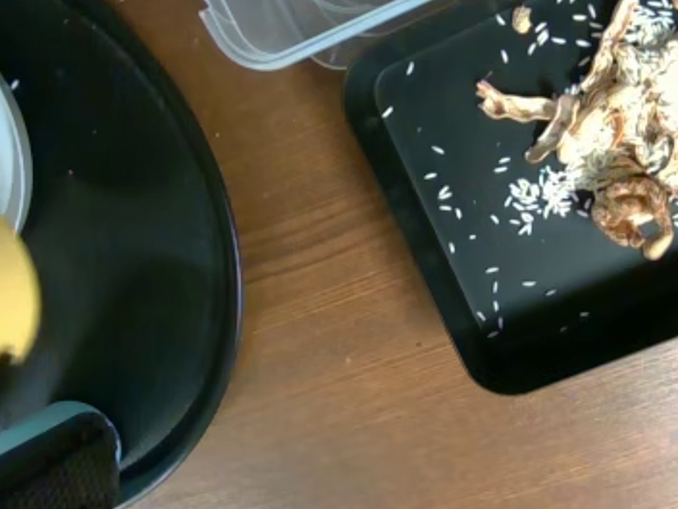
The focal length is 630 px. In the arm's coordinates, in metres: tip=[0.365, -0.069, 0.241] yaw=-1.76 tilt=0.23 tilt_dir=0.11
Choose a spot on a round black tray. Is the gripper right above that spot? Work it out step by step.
Round black tray: pixel (128, 232)
Spot straight below the gripper: (444, 192)
Error right in the image ~ -0.179 m
Error up in the image ~ -0.027 m
Image right, in the arm's axes = (cos(yaw), sin(yaw)) = (cos(-1.76), sin(-1.76)) = (-0.188, -0.982)
Image up, in the arm's axes = (-sin(yaw), cos(yaw)) = (0.982, -0.188)
Move = error right * image right + error up * image up = -0.179 * (-0.188, -0.982) + (-0.027) * (0.982, -0.188) = (0.007, 0.181) m
Goal = tip + move = (0.365, -0.069) + (0.007, 0.181) = (0.372, 0.112) m
Length of the move = sqrt(0.007**2 + 0.181**2) = 0.181 m
Lined up (within 0.02 m)? 0.181 >= 0.02, so no
